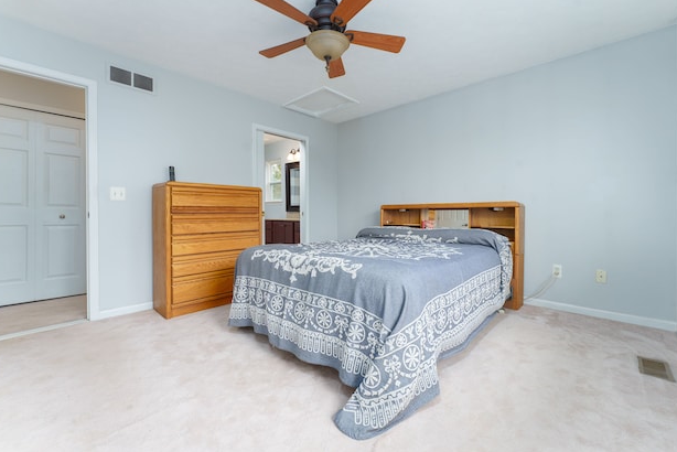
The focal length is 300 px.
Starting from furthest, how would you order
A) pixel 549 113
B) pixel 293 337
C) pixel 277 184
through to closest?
pixel 277 184 > pixel 549 113 > pixel 293 337

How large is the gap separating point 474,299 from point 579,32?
2259mm

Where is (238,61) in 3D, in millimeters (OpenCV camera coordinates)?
(-929, -1534, 2811)

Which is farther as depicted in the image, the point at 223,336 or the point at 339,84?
the point at 339,84

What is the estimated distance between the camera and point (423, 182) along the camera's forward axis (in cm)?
371

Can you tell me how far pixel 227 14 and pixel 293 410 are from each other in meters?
2.53

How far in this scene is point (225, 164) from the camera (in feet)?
11.2

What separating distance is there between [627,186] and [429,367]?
2.41 m

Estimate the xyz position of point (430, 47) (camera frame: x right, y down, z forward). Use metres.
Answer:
(0.78, -1.51, 2.56)

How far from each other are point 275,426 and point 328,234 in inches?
134

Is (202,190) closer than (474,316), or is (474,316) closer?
(474,316)

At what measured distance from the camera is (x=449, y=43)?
8.21ft

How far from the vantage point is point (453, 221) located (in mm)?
3270

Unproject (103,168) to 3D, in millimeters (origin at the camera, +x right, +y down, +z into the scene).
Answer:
(-2011, -496, 2586)

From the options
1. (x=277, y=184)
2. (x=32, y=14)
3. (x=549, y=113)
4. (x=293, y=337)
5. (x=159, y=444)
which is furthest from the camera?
(x=277, y=184)

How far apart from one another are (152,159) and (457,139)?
3.17 meters

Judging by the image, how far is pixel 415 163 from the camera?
150 inches

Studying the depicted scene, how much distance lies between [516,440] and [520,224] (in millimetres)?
2109

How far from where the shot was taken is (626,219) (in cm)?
247

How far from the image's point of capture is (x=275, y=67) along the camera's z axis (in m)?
2.92

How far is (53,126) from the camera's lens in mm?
3169

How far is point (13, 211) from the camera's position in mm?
2971

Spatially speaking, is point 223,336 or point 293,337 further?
point 223,336
